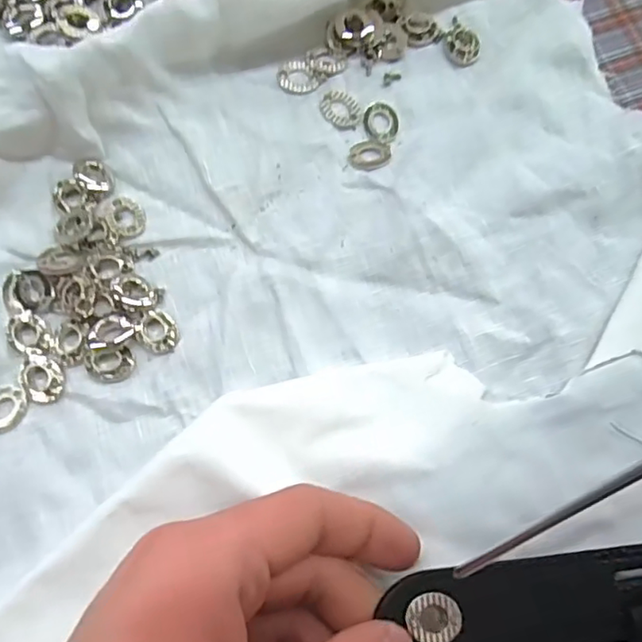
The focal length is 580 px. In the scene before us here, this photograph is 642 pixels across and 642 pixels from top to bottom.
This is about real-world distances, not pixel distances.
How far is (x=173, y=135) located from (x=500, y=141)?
0.129m

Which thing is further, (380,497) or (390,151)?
(390,151)

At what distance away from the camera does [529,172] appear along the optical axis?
0.729 ft

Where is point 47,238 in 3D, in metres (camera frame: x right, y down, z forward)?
(-0.103, -0.031, 0.222)

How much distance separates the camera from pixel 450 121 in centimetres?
22.8

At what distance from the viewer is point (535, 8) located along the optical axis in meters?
0.238

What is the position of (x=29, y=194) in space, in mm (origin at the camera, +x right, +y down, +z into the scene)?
(-111, -48, 224)

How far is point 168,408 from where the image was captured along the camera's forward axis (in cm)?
20.5

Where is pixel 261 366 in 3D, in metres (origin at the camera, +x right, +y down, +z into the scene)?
(-0.021, 0.016, 0.208)

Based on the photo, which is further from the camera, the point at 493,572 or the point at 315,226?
the point at 315,226

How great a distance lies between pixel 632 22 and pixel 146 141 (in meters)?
0.210

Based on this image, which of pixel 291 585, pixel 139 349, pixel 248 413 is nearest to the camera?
pixel 291 585

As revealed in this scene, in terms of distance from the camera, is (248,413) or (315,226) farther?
(315,226)

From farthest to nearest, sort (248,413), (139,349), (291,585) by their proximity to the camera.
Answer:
(139,349) → (248,413) → (291,585)

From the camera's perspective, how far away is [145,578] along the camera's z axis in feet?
0.443

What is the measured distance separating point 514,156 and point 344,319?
95 millimetres

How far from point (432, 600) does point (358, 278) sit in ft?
0.361

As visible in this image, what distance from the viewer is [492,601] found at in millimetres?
177

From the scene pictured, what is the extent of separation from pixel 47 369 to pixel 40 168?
0.078 metres

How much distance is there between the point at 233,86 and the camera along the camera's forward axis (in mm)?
236

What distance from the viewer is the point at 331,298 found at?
8.39 inches

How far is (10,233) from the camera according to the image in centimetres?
22.2

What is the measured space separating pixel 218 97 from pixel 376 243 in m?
0.089
